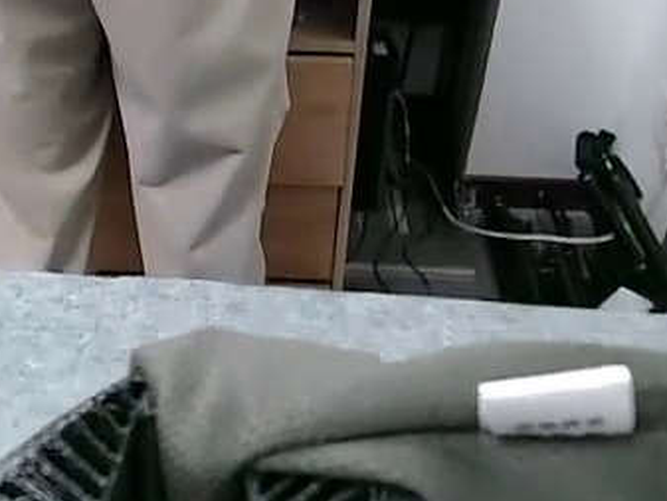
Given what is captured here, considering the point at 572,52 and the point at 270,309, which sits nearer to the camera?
the point at 270,309

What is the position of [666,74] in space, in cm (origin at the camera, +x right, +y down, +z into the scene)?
(46.0, -24.7, 131.9)

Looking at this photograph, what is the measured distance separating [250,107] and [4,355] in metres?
0.36

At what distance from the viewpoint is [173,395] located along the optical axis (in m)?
0.12

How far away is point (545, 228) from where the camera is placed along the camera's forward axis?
4.971 ft

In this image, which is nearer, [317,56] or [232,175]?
[232,175]

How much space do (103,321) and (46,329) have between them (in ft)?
0.11

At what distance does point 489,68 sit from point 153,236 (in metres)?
0.75

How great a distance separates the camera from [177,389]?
0.12 m

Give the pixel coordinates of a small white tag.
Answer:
(557, 400)

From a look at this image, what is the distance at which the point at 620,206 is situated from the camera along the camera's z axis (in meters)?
1.40

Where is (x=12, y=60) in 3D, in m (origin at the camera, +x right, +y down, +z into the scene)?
(-0.277, -0.165, 0.753)

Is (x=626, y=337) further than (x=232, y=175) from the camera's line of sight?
No

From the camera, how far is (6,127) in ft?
2.61

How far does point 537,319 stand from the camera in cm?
50.6

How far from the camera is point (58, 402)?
18.03 inches

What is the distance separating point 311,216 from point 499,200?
549mm

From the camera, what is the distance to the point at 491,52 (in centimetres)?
139.9
